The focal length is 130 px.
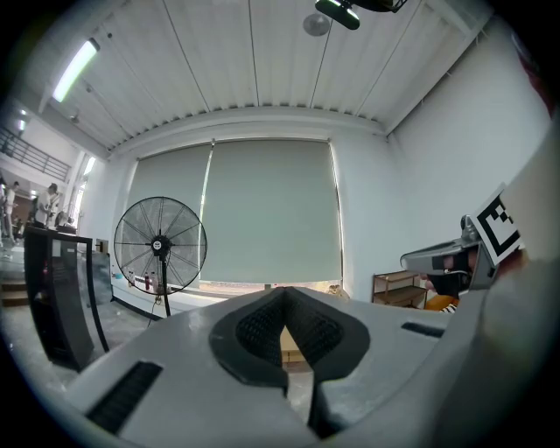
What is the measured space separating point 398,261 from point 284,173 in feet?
6.063

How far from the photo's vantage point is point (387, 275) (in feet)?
4.021

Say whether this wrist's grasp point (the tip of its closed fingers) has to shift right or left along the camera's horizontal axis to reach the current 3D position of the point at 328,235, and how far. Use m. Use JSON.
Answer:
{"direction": "right", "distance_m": 0.560}

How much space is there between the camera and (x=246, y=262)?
4.706 feet

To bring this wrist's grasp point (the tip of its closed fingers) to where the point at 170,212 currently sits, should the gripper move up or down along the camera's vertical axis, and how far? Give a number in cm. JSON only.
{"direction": "up", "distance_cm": 14.2}

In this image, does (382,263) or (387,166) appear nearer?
(382,263)

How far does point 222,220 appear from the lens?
1.502 metres

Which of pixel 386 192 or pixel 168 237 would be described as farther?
pixel 386 192

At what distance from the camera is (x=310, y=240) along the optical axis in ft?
4.954

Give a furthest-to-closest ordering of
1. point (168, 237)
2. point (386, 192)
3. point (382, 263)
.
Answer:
point (386, 192) > point (382, 263) > point (168, 237)

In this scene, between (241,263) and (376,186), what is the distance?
1925 millimetres

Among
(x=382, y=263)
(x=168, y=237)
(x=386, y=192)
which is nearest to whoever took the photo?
(x=168, y=237)

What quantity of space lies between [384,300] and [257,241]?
4.902 feet

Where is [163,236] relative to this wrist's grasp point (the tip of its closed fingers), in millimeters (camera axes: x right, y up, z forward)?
(-957, -59, 749)

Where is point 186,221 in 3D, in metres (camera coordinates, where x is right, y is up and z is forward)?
(-0.822, 0.009, 1.016)

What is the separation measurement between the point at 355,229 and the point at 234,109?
2.226 m

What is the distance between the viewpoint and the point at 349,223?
4.623 feet

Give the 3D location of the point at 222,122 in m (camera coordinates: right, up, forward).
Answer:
(-0.811, 1.403, 1.494)

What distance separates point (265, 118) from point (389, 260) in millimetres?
2426

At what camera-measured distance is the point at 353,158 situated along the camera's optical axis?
1.529 m

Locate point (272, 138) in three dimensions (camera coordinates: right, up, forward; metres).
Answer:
(-0.122, 1.207, 1.711)

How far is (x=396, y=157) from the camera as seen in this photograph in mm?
1549

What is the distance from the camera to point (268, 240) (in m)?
1.488

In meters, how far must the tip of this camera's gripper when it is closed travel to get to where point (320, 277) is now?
1.524

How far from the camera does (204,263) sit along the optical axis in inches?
55.39

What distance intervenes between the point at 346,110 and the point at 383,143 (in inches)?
31.29
